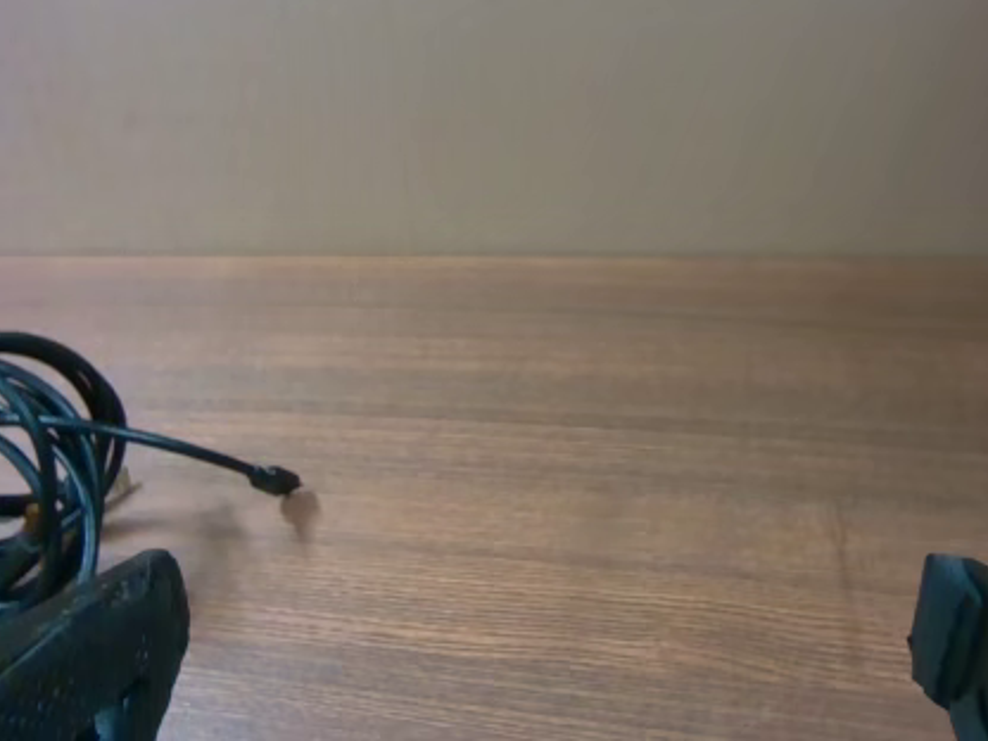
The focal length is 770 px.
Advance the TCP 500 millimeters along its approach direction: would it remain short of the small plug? no
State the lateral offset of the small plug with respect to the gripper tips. 143 millimeters left
